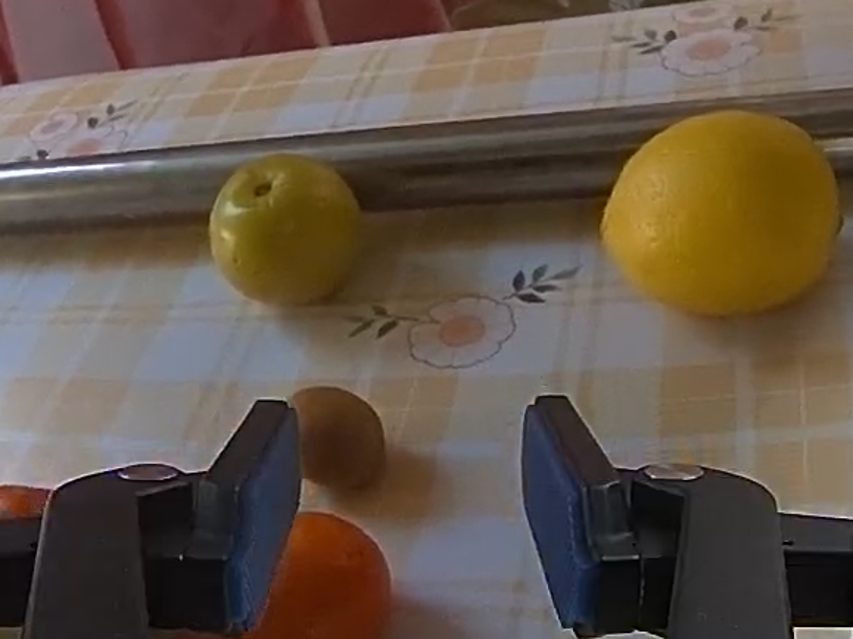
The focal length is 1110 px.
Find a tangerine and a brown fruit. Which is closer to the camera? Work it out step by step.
Tangerine: pixel (326, 598), depth ≈ 21.8 cm
Brown fruit: pixel (339, 432), depth ≈ 26.9 cm
Comparison: 21.8 < 26.9
Closer to the camera: tangerine
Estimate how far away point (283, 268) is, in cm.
32.6
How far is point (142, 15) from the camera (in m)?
0.89
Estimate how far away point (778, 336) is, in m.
0.28
